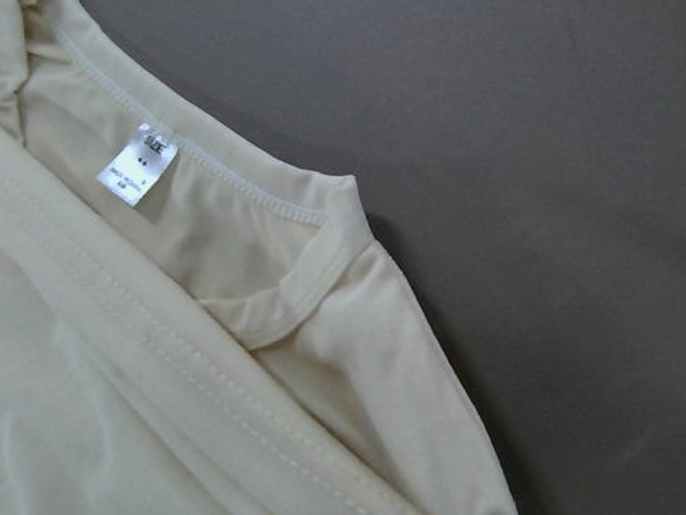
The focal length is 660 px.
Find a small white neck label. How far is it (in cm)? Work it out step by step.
Pixel: (146, 156)
Endpoints: (114, 192), (162, 137)
Span in pixels = sqrt((162 - 114)^2 + (192 - 137)^2) = 73 px
Real span ≈ 2.6 cm
Distance from the camera = focal length * real span / span in pixels = 660 * 2.6 / 73 = 23.5 cm
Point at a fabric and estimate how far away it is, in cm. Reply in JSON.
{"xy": [200, 389], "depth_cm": 19.5}
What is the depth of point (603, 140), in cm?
18.8
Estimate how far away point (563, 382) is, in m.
0.186
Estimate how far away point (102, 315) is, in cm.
21.3
